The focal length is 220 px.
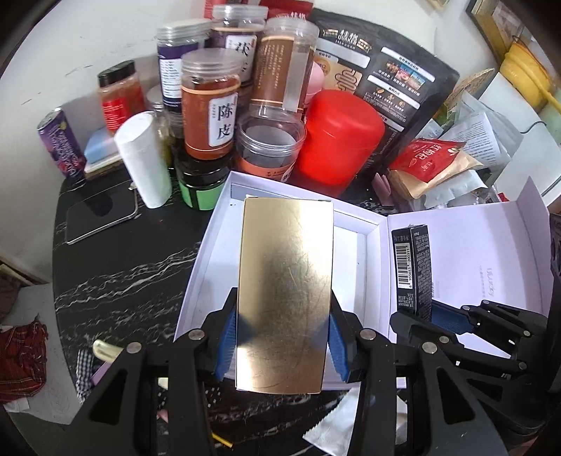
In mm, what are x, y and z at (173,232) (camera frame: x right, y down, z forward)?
(-142, -7, 263)

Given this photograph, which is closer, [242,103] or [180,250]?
[242,103]

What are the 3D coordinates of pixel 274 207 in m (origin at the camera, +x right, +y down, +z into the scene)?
(-0.002, -0.013, 0.096)

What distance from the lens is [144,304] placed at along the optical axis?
8.51 inches

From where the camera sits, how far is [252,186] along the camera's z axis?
0.888ft

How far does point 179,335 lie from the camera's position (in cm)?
17.2

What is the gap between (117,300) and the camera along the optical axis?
0.208 meters

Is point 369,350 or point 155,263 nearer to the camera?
point 369,350

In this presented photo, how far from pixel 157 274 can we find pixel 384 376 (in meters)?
0.262

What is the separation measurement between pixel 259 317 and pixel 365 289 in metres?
0.233

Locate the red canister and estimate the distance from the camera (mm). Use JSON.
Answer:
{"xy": [338, 137], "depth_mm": 217}

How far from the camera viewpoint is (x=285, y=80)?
166 millimetres

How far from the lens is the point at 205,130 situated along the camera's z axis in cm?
18.6

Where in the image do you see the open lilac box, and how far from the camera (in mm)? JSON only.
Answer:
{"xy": [371, 228], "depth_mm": 300}

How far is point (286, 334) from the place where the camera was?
0.090 metres

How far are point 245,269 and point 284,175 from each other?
199 millimetres

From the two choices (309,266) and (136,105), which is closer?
(309,266)

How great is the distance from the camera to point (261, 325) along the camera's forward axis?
0.295ft

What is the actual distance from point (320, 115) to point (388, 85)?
0.139 meters
